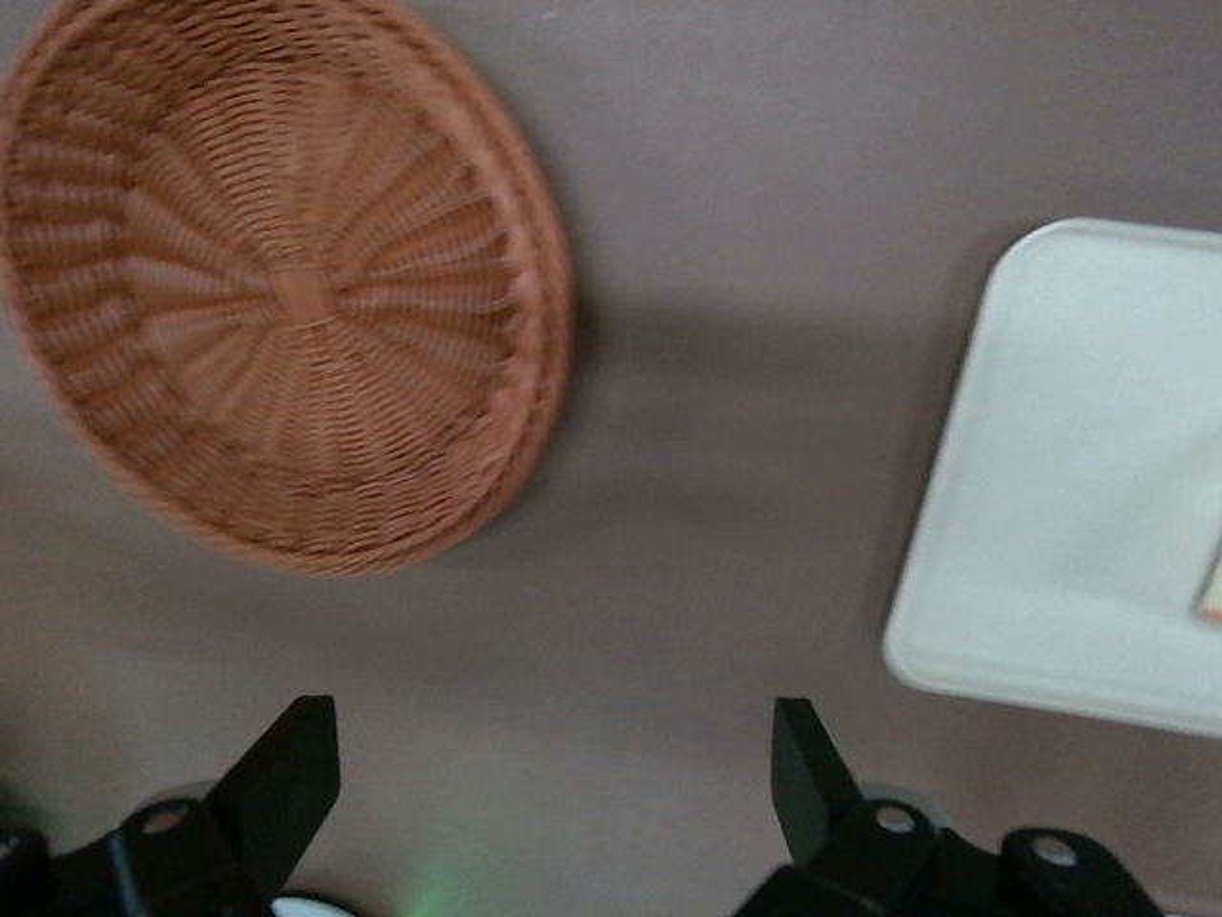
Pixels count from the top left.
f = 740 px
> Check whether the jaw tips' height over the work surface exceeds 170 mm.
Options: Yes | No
Yes
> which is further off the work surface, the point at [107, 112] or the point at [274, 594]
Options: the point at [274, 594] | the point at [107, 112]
the point at [107, 112]
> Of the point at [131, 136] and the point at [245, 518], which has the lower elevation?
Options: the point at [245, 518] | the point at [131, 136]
the point at [131, 136]
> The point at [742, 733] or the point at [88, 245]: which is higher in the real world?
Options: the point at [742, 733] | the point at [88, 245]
the point at [88, 245]
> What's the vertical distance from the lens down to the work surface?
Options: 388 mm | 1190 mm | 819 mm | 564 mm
388 mm
